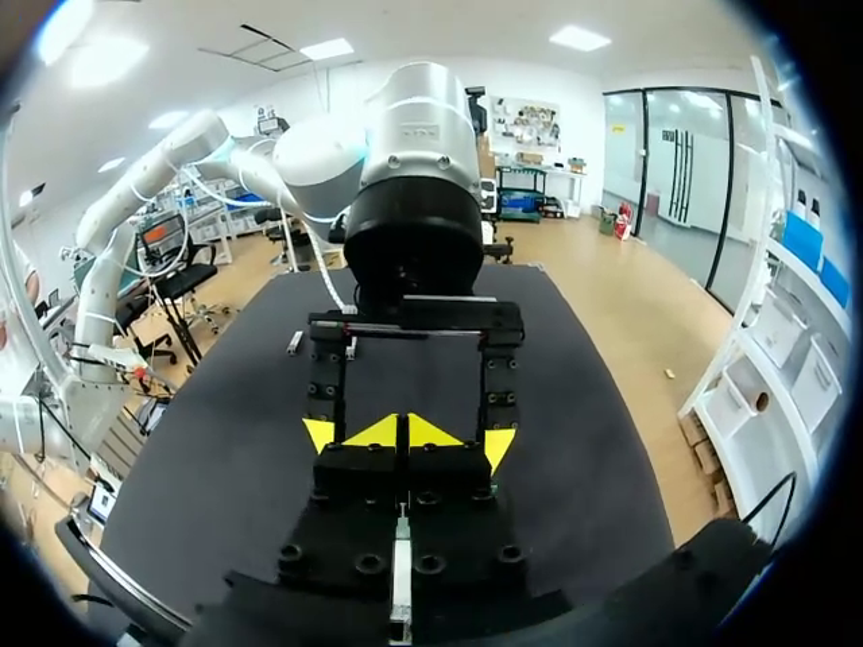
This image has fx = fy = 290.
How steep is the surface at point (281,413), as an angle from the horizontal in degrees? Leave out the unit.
0
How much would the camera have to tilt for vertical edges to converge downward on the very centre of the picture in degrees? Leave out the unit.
54
